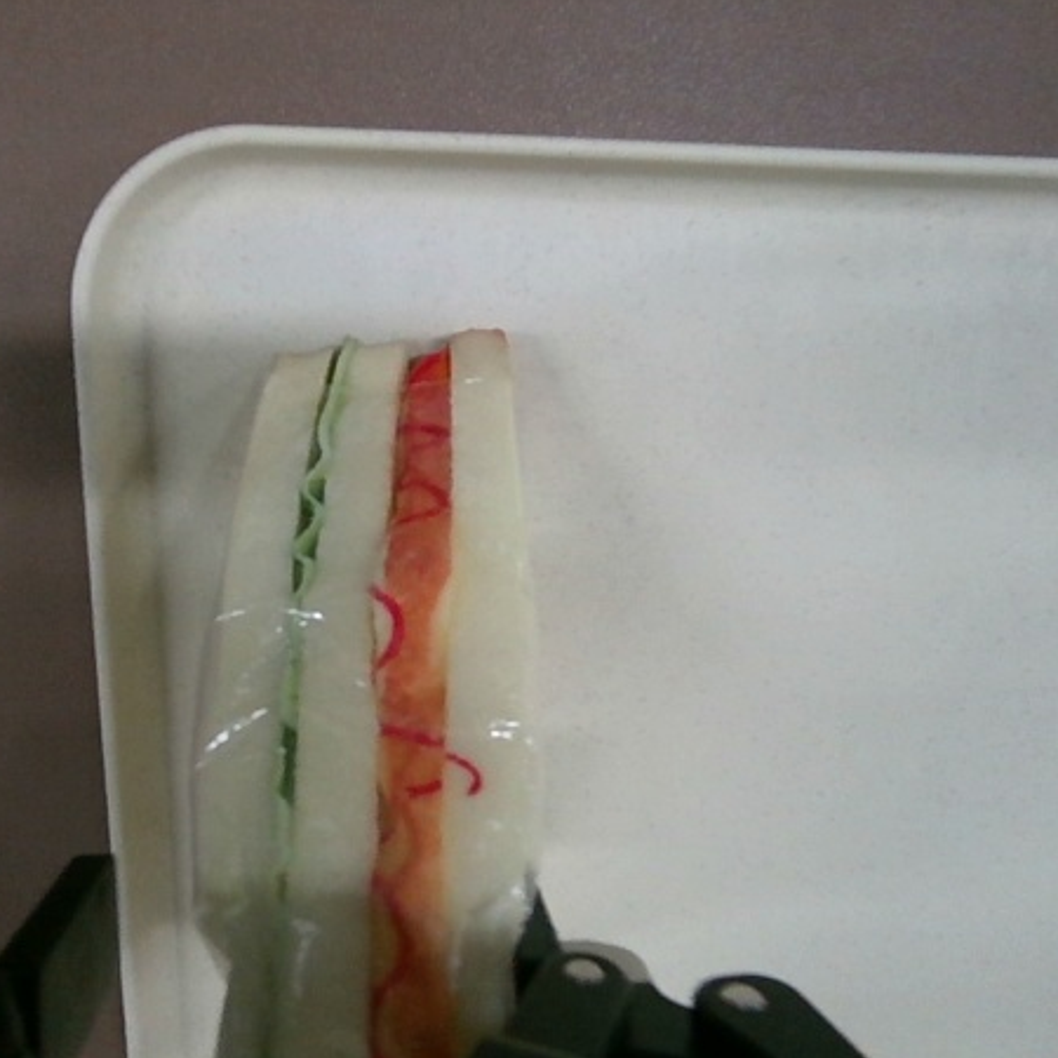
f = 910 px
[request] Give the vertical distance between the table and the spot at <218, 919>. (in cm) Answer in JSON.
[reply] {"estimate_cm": 9}
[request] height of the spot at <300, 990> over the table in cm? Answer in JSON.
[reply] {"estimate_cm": 10}
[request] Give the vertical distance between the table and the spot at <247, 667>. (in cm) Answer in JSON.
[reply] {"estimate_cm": 7}
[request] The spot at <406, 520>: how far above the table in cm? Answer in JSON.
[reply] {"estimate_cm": 5}
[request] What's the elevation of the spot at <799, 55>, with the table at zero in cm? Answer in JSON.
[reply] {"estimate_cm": 0}
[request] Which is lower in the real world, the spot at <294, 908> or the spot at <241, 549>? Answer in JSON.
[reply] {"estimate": "spot at <241, 549>"}
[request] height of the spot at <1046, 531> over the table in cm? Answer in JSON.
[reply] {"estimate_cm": 0}
